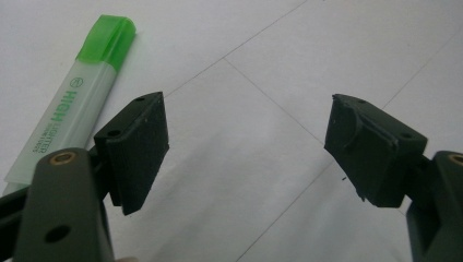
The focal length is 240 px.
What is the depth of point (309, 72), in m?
0.151
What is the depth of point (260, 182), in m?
0.121
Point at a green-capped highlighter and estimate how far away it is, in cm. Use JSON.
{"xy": [64, 127], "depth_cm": 12.0}
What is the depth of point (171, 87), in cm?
14.7
